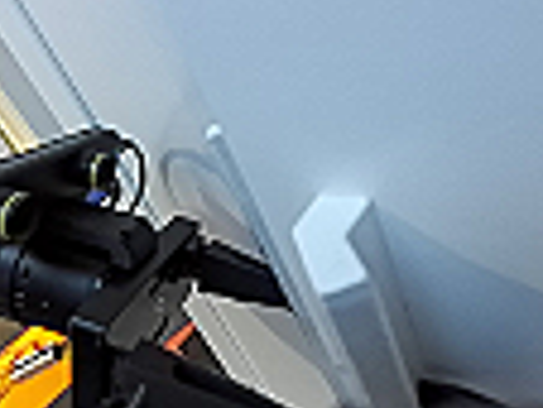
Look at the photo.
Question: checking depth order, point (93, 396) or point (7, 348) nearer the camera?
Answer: Point (93, 396)

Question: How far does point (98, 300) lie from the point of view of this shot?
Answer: 0.16 m

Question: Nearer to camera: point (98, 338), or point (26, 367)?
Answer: Point (98, 338)

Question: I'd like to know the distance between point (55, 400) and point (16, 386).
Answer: 0.28 m

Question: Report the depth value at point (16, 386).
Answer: 1.70 m

